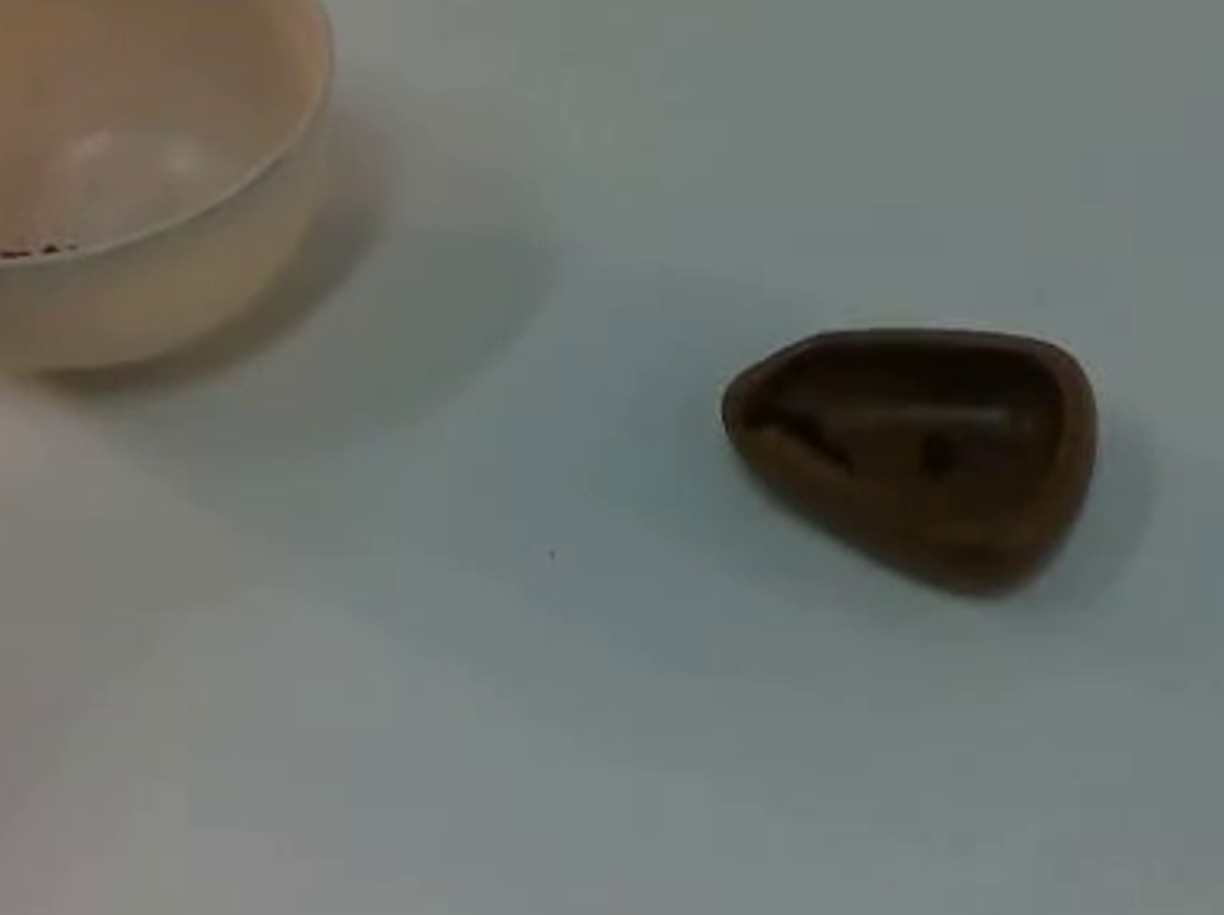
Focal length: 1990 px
depth of the bowl @ (47, 201)
Give it in metres. -> 0.590
Quick one: is the cup @ (913, 516) under 0.036 m wide? -> No
Distance of the cup @ (913, 516) from the lens, in metres? -> 0.485
